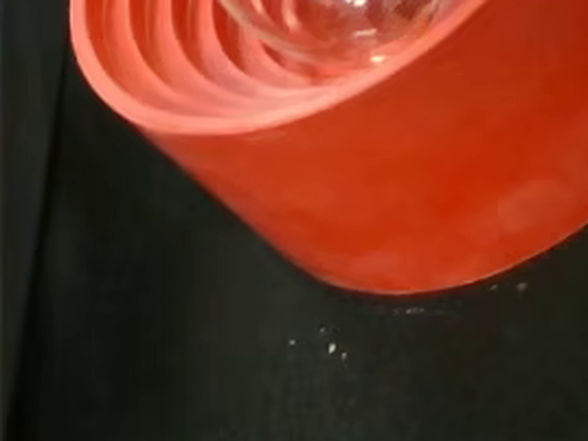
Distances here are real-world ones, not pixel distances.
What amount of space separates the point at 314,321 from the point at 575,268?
4.5 centimetres

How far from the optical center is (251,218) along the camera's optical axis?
0.697 feet

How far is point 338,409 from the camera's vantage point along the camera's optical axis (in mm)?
208

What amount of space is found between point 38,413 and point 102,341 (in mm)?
17

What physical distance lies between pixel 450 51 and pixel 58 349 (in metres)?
0.110

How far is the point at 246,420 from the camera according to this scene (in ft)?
0.711

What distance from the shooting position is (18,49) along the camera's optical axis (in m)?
0.264

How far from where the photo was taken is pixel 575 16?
17.8 centimetres

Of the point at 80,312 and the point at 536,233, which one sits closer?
the point at 536,233

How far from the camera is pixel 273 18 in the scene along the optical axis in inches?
8.10

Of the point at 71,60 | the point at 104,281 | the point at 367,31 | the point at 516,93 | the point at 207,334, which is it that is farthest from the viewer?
the point at 71,60

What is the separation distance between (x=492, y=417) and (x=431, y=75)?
53mm

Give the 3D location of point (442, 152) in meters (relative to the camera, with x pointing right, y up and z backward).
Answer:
(0.020, 0.009, -0.183)

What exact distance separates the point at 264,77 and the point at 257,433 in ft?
0.184

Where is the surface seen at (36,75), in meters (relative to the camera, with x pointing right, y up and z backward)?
(-0.052, 0.029, -0.273)

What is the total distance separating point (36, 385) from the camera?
24.7 centimetres

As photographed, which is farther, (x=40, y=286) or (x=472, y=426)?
(x=40, y=286)

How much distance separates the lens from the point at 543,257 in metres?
0.202

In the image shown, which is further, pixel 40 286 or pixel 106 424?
pixel 40 286

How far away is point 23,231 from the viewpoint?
249 millimetres

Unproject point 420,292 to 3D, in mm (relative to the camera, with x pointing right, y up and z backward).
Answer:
(20, -11, -211)

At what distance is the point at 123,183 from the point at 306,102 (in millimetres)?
94

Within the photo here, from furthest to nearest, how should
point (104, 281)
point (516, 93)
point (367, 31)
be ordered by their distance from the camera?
point (104, 281)
point (367, 31)
point (516, 93)
